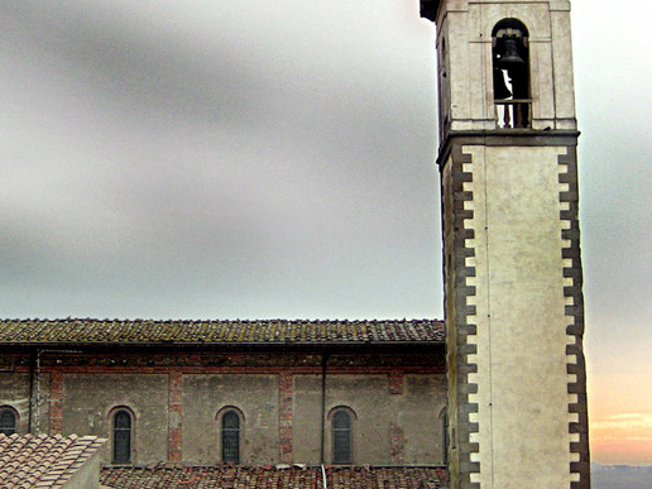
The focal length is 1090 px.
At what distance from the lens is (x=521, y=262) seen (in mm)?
23364

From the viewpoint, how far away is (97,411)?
91.8 feet

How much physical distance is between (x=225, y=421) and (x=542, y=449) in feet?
28.7

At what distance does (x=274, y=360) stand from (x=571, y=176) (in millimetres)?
9124

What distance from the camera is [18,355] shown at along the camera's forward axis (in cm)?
2810

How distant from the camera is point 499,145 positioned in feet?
77.4

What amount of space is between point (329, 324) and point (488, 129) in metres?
8.04

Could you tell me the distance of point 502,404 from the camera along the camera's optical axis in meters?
22.9

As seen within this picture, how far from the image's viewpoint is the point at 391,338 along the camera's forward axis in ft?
92.1

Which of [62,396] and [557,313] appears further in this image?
[62,396]

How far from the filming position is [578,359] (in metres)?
23.1

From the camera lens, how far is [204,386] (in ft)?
92.2

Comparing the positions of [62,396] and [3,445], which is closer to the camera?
[3,445]

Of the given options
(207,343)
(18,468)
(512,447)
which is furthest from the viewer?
(207,343)

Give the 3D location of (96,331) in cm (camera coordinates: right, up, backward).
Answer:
(-606, -231, -2878)

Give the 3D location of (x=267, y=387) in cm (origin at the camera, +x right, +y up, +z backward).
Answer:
(-151, -364, -2810)

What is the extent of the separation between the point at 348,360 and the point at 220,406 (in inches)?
136

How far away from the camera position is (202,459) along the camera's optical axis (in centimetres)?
2782

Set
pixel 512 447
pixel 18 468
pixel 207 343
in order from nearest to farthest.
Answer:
pixel 18 468
pixel 512 447
pixel 207 343

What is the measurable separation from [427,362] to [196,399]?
5.95 meters

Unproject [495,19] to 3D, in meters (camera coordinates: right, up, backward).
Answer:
(3.74, 4.96, -24.16)

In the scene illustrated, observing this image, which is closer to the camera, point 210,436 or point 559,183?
point 559,183

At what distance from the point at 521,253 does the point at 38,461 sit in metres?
11.3
